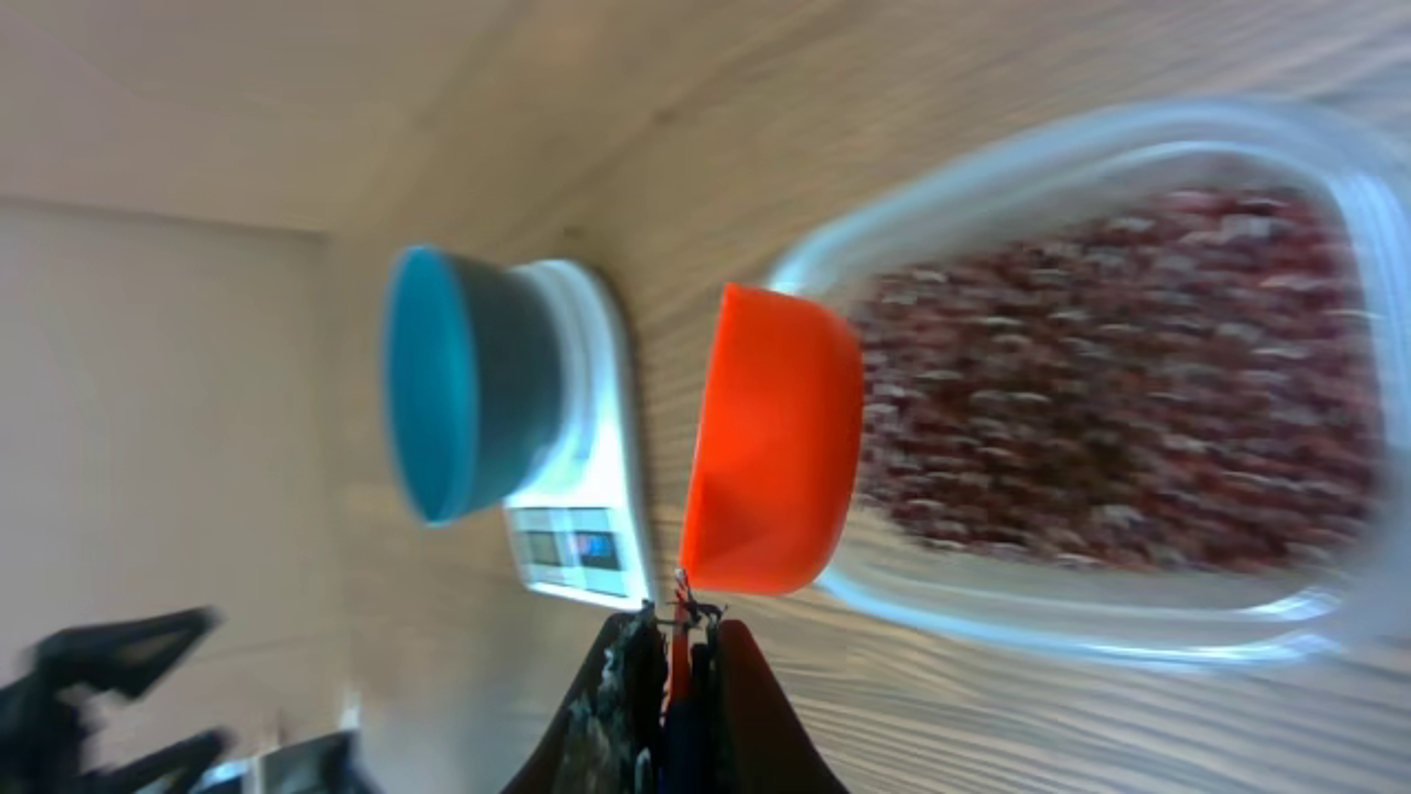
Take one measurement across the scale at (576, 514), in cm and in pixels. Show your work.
Actual size ≈ 21.6 cm
Edge pixels: (550, 260), (584, 600)
Size in the image = √((584 − 550)² + (600 − 260)²) = 342 px
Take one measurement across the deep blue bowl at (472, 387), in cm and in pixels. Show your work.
Actual size ≈ 13.7 cm
Edge pixels: (472, 261), (472, 510)
Size in the image = 510 − 261 = 249 px
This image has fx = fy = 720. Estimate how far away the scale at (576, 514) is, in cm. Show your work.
Depth = focal length × actual size / size in the image = 720 × 21.6 / 342 = 45.5 cm
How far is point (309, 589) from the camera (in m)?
1.087
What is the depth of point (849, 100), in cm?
29.4
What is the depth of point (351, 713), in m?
1.099
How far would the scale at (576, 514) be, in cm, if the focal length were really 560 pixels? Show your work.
Depth = focal length × actual size / size in the image = 560 × 21.6 / 342 = 35.4 cm
